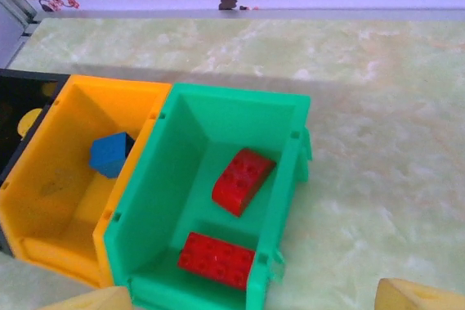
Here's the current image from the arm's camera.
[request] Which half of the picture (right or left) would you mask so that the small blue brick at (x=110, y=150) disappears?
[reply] left
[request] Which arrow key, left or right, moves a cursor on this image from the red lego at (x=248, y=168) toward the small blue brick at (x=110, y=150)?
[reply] left
